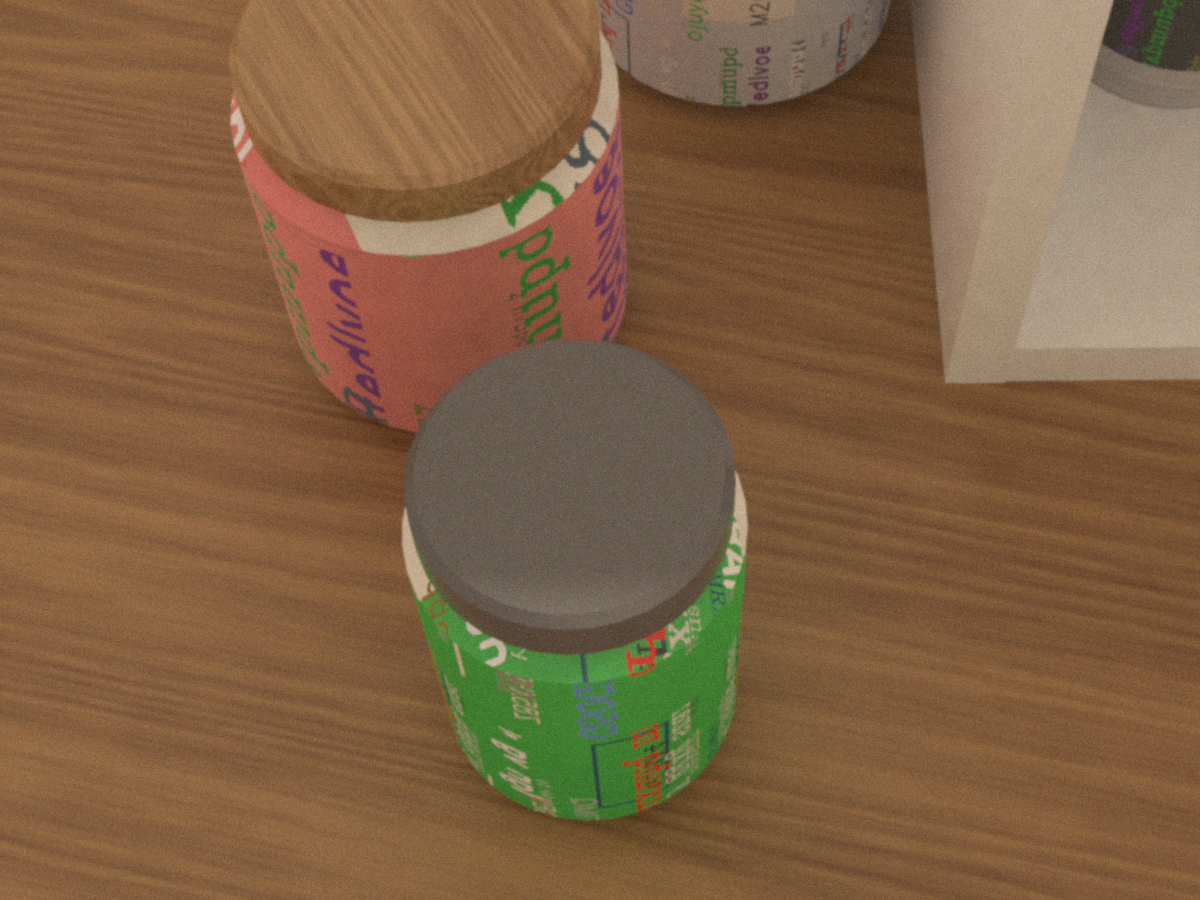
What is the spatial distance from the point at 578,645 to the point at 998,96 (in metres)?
0.149

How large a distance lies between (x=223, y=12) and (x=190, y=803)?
0.238 metres

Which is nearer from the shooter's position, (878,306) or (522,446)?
(522,446)

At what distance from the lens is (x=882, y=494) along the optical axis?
0.457 m

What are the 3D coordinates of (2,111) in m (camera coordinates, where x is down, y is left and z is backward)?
(-0.095, 0.168, -0.528)

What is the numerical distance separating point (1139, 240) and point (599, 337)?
0.455 feet

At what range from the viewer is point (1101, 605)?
0.441 m

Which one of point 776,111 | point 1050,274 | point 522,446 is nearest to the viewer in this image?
point 522,446

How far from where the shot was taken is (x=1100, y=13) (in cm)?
35.7

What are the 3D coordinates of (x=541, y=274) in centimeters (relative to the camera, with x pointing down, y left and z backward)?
(-3.9, 1.3, -41.8)

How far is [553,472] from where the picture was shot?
0.345 m

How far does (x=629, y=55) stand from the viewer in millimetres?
512

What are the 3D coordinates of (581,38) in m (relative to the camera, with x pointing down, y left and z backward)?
(-0.087, 0.004, -0.400)

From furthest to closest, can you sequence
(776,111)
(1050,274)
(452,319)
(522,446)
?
(776,111) → (1050,274) → (452,319) → (522,446)

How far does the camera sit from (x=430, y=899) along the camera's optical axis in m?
0.412

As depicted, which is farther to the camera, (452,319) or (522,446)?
(452,319)

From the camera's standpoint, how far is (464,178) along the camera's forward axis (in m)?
0.384

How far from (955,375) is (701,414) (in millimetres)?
138

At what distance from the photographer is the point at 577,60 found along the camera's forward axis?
15.61 inches

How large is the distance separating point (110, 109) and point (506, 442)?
0.769 ft

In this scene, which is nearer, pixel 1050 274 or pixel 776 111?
pixel 1050 274

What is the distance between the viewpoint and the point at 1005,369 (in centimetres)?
46.6

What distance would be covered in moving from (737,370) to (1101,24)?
5.73 inches
